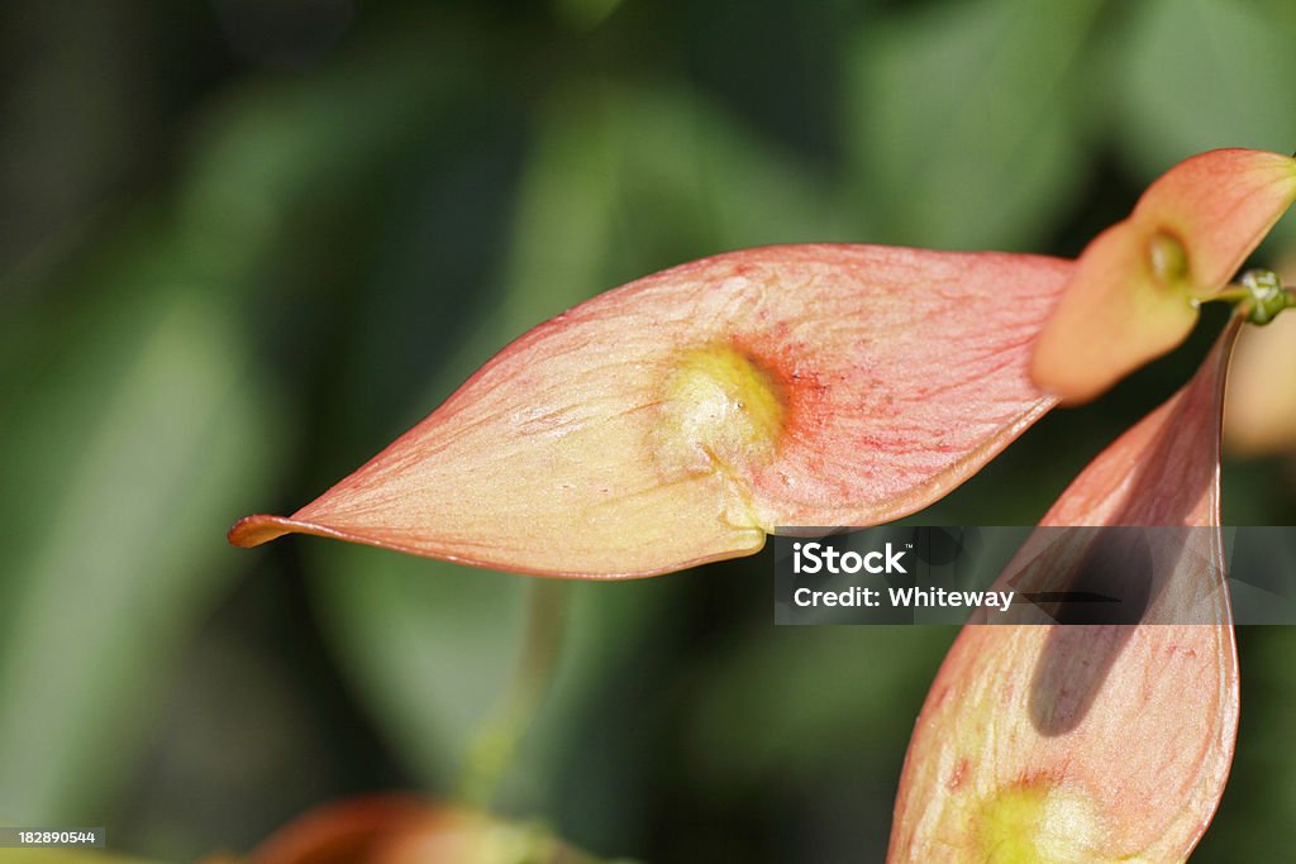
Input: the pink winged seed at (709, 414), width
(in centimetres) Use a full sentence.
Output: The physical width of the pink winged seed at (709, 414) comes out to 1.3 cm.
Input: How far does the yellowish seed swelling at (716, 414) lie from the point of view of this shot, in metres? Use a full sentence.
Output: Measured from the camera, the yellowish seed swelling at (716, 414) is 0.091 m away.
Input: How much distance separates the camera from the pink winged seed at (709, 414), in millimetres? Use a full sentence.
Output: The distance from the camera to the pink winged seed at (709, 414) is 91 mm.
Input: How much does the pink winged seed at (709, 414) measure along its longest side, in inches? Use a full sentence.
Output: Based on the photo, the length of the pink winged seed at (709, 414) is estimated at 1.5 in.
